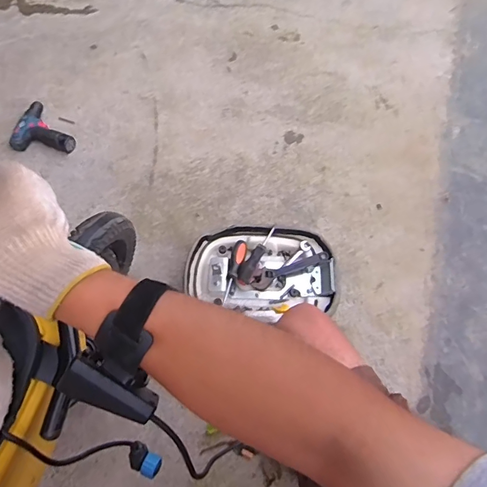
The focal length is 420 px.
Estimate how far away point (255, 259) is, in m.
1.036
